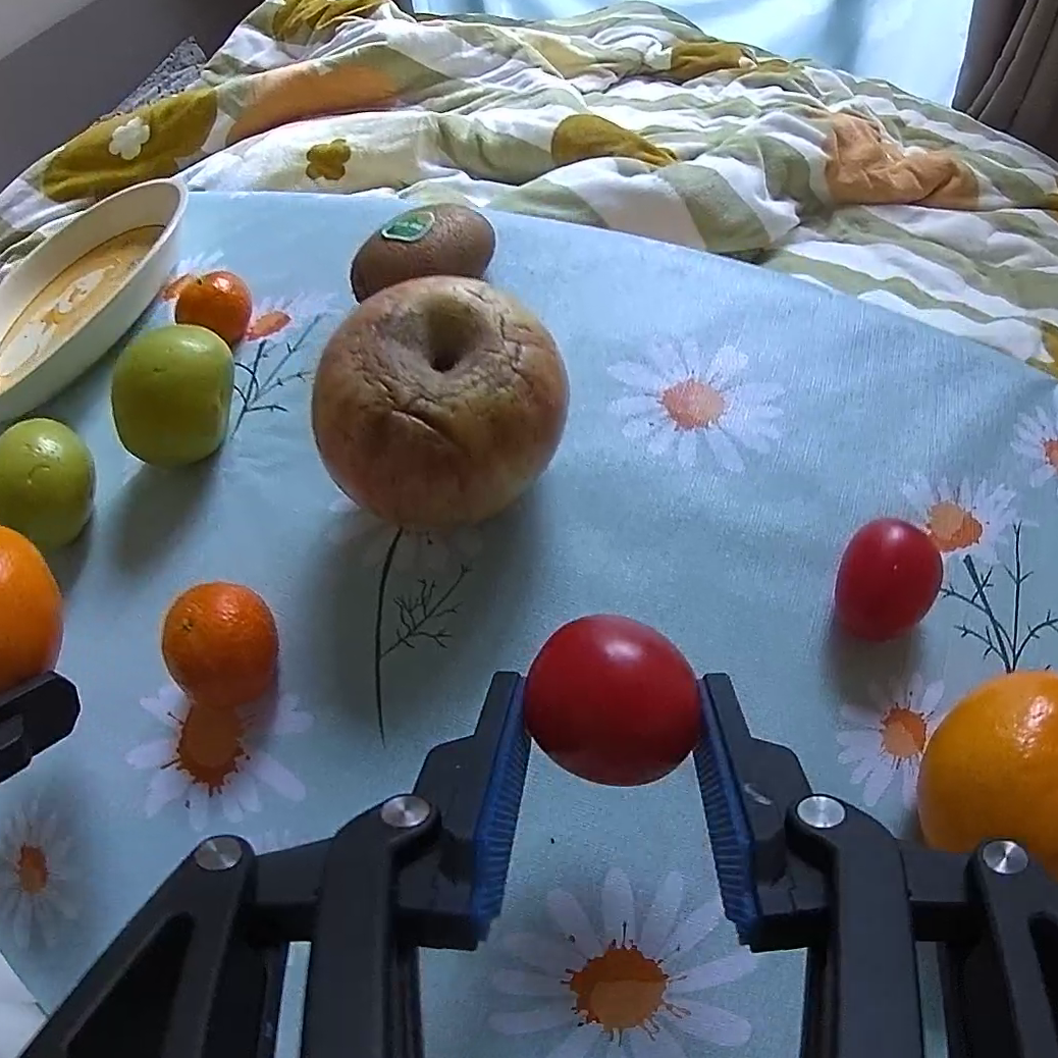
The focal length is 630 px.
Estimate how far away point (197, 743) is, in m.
0.15
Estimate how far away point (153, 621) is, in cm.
17.3
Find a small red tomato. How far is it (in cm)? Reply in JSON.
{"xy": [612, 712], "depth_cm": 9.9}
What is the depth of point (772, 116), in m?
0.59
